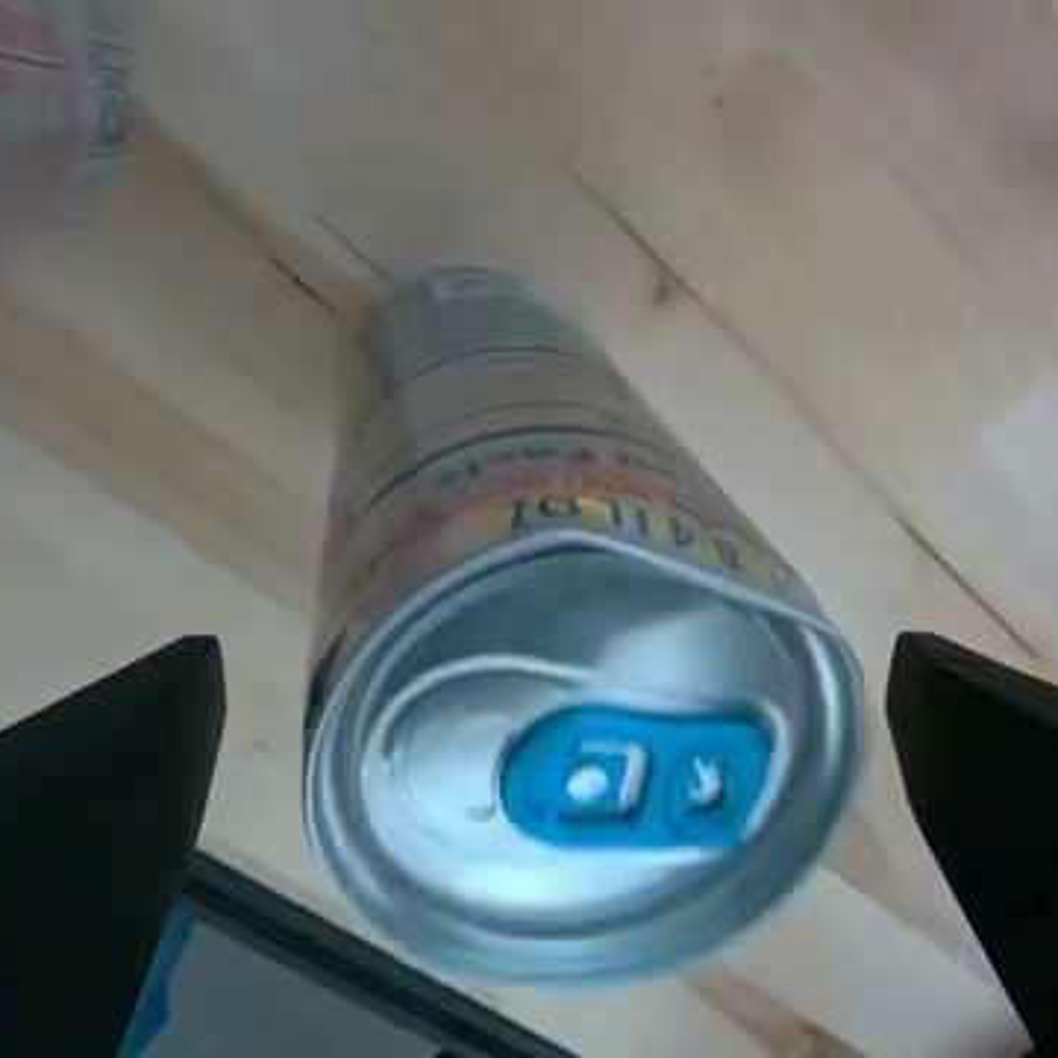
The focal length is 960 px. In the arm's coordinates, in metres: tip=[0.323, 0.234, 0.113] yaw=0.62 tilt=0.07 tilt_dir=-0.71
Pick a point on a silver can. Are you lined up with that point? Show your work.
Silver can: at (583, 709)
Going straight down, the gripper lands at: (580, 694)
Offset right in the picture ~ -0.001 m
Offset up in the picture ~ 0.004 m
Picture right, in the arm's axes = (cos(yaw), sin(yaw)) = (cos(0.62), sin(0.62)) = (0.814, 0.581)
Picture up, in the arm's axes = (-sin(yaw), cos(yaw)) = (-0.581, 0.814)
Move = offset right * picture right + offset up * picture up = -0.001 * (0.814, 0.581) + 0.004 * (-0.581, 0.814) = (-0.003, 0.003) m
Target = tip + move = (0.323, 0.234) + (-0.003, 0.003) = (0.320, 0.237) m
Length of the move = sqrt((-0.003)**2 + 0.003**2) = 0.004 m
Lined up (within 0.02 m)? 0.004 < 0.02, so yes
